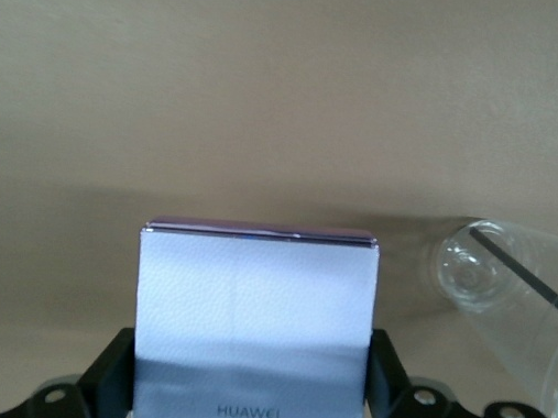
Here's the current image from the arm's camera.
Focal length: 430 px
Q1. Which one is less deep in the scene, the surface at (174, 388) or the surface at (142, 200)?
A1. the surface at (174, 388)

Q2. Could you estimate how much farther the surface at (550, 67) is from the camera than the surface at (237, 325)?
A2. 12.6 centimeters

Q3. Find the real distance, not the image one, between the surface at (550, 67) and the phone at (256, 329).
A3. 25.5 centimeters

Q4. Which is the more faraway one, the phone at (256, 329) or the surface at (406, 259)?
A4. the surface at (406, 259)

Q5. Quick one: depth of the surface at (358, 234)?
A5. 14.0 centimeters

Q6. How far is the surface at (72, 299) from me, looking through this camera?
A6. 27.3 centimeters

